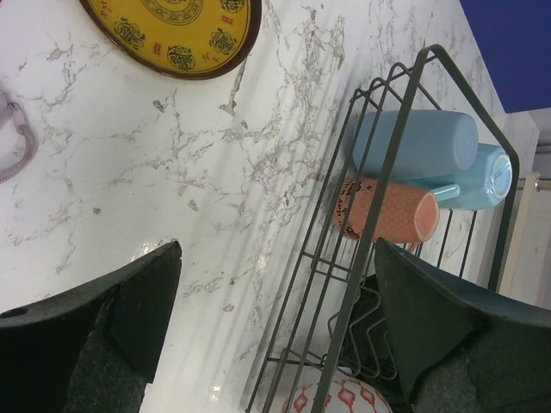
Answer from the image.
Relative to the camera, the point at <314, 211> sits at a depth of 362 millimetres.
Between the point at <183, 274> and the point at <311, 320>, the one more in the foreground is the point at <183, 274>.
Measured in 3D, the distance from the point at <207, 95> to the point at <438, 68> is 394 millimetres.
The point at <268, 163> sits 333 millimetres from the camera.
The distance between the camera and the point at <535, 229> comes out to 639 millimetres.
